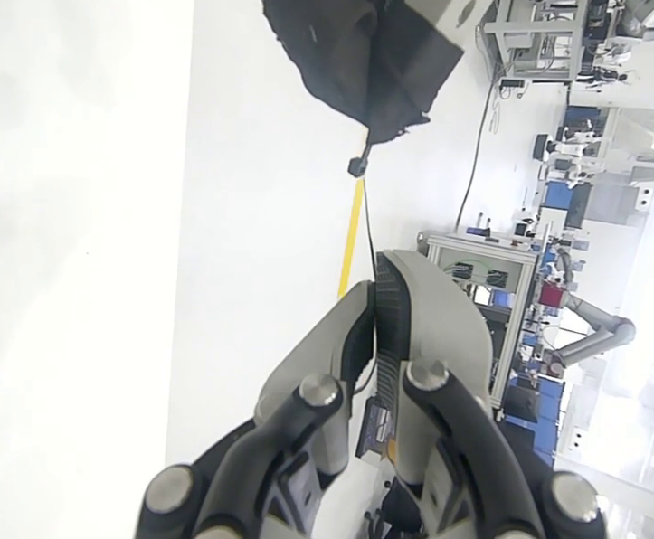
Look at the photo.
In the real scene, the spot at pixel (x=488, y=17) and the spot at pixel (x=433, y=383) are separated by 4.2 meters, point to point.
Measured from the camera, the spot at pixel (x=488, y=17) is 3.4 meters away.
From where the picture was taken, the spot at pixel (x=371, y=520) is about 3.8 meters away.
In camera coordinates, the spot at pixel (x=608, y=96) has a depth of 4.6 meters.
In camera coordinates, the spot at pixel (x=504, y=127) has a depth of 4.5 meters.
